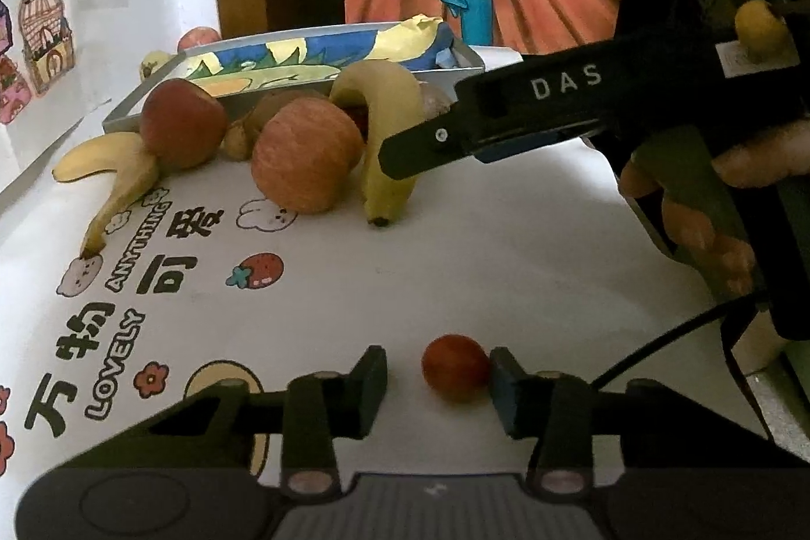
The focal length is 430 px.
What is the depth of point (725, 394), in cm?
16.0
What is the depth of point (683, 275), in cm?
22.0
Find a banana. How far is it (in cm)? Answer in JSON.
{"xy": [379, 83], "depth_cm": 25.2}
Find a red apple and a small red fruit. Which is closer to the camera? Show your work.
Red apple: pixel (182, 125), depth ≈ 24.5 cm
Small red fruit: pixel (457, 367), depth ≈ 15.2 cm
Comparison: 15.2 < 24.5
Answer: small red fruit
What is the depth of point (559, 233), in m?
0.24
